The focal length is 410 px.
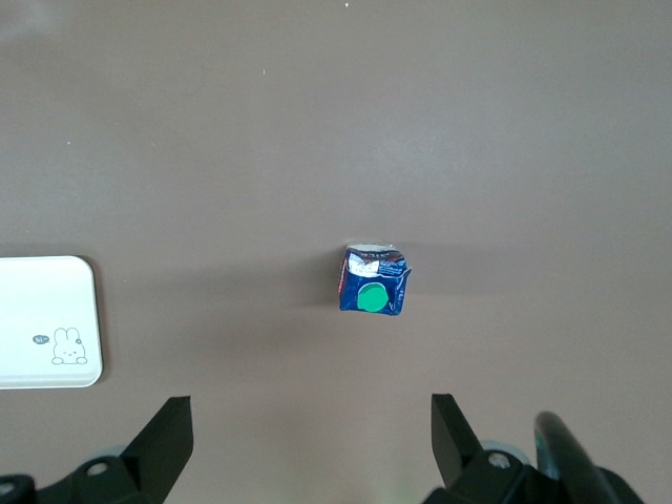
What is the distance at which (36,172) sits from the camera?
2.096 feet

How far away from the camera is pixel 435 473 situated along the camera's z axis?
685 mm

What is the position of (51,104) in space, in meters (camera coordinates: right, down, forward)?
(-0.445, -0.232, 0.625)

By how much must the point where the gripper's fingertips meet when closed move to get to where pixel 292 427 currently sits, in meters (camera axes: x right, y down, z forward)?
(-0.067, 0.233, 0.517)

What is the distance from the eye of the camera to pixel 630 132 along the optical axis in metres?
0.61

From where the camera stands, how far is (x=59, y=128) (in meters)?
0.63

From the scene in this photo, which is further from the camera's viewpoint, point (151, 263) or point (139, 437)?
point (151, 263)

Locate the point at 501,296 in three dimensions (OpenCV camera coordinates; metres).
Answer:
(0.259, 0.068, 0.644)

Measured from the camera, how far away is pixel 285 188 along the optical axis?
632 millimetres

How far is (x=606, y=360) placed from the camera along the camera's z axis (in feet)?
2.14

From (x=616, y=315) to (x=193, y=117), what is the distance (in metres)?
0.73

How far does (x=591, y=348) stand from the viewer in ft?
2.13

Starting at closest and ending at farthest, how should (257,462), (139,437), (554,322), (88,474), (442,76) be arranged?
(88,474), (139,437), (442,76), (554,322), (257,462)

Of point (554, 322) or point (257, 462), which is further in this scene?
point (257, 462)

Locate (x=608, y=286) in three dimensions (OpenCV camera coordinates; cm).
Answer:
(42.7, 5.1, 63.7)

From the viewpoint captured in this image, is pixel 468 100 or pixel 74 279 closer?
pixel 468 100

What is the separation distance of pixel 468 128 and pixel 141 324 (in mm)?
608

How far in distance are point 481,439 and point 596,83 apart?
23.16 inches

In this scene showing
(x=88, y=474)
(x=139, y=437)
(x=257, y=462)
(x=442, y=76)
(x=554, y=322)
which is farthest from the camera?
(x=257, y=462)

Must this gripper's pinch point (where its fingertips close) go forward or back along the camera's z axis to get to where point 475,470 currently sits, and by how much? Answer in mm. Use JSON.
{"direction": "back", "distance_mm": 60}

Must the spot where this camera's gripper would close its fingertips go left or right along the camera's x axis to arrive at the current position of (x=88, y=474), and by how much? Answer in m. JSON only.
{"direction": "left", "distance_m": 0.053}

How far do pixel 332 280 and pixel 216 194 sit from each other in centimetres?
22.6

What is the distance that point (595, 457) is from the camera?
2.209 feet

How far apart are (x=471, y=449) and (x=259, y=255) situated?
557 millimetres

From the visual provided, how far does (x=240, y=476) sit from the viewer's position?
695mm

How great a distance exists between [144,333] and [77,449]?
24.8cm

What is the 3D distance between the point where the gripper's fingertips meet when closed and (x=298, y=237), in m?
0.49
